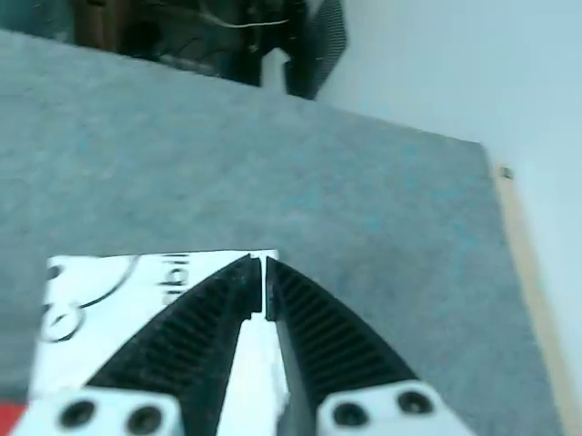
Tell which is farther away: the spot at pixel (87, 17) or the spot at pixel (555, 170).
Options: the spot at pixel (555, 170) | the spot at pixel (87, 17)

the spot at pixel (87, 17)

How far is the pale wall @ (455, 64) from where the picture was taken?
Options: 100 inches | 50 inches | 200 inches | 25 inches

25 inches

Can you tell how far the spot at pixel (128, 381) is from the camera?
Options: 3 inches | 2 inches

3 inches

What's the depth of the spot at pixel (300, 117) in this frame?
Options: 17 inches | 9 inches | 5 inches | 3 inches

17 inches

What's the depth of the spot at pixel (344, 181) in this frame?
Options: 5 inches | 9 inches | 17 inches

17 inches

Determine whether the spot at pixel (190, 14) is positioned farther from the camera than the spot at pixel (579, 57).
Options: Yes | No

Yes

The spot at pixel (300, 117) to the pale wall @ (455, 64), how far?
Options: 22 inches | 13 inches

13 inches

